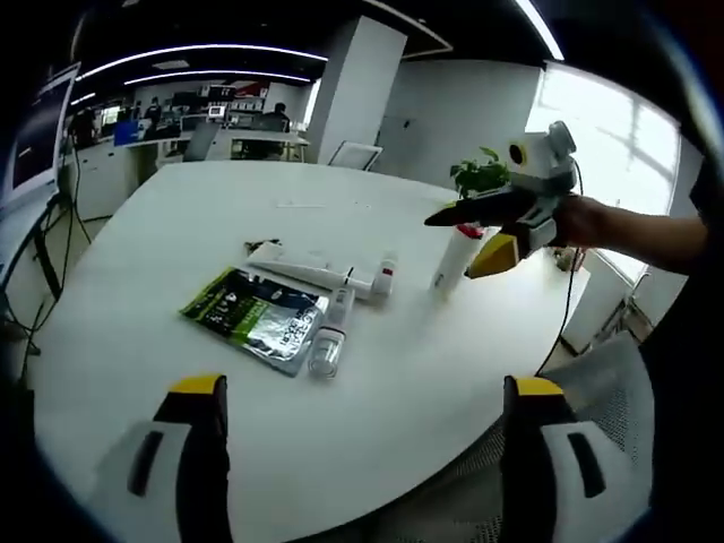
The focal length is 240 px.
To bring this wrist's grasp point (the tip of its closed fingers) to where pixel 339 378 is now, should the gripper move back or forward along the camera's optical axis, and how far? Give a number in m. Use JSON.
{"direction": "forward", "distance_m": 0.100}

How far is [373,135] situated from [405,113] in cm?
81.1

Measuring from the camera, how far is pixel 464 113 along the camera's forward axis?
7.589ft

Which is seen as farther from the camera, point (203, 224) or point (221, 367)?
point (203, 224)

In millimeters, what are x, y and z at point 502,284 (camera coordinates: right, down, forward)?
(328, 31, 510)

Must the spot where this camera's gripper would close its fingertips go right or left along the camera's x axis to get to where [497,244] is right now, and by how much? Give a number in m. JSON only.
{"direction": "right", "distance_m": 0.100}

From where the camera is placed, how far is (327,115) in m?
2.365

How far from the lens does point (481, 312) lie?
1.268 ft

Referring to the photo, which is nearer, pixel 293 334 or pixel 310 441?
pixel 310 441

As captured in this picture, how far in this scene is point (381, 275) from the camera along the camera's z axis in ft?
1.146

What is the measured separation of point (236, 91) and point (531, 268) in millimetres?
6113

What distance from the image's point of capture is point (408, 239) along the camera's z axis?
0.569 metres

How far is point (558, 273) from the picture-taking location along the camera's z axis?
0.785m

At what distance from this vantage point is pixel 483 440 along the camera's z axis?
19.2 centimetres

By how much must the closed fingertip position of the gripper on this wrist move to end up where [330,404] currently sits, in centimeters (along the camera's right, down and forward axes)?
(-3.1, 7.4, 7.3)

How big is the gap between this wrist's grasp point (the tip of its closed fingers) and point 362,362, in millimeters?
133

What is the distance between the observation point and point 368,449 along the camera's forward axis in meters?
0.166

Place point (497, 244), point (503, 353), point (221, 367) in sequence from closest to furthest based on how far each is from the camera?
point (497, 244)
point (221, 367)
point (503, 353)

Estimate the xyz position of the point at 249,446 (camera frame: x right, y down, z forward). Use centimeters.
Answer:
(-9.6, 14.3, 13.9)

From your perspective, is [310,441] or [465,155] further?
[465,155]

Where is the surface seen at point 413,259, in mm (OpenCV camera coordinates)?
(95, -24, 482)

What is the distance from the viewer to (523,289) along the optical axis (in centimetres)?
52.5

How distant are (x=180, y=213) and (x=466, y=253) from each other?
22.56 inches

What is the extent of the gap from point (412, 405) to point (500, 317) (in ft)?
0.894

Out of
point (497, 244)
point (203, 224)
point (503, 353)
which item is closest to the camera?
point (497, 244)

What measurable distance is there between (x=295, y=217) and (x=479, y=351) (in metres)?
0.445

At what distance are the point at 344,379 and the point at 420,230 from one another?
0.504 metres
